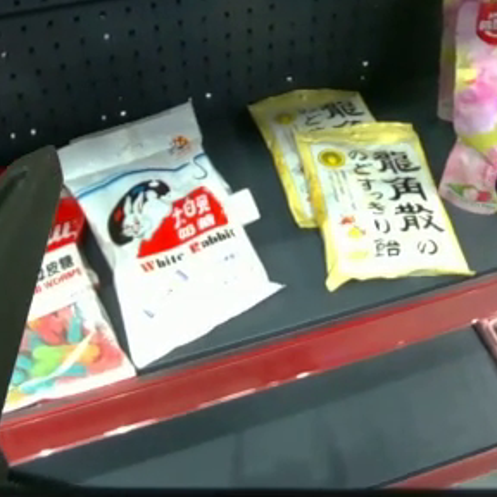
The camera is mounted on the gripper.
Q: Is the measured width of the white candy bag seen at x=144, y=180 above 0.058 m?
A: yep
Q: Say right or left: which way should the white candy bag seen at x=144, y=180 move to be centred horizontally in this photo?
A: right
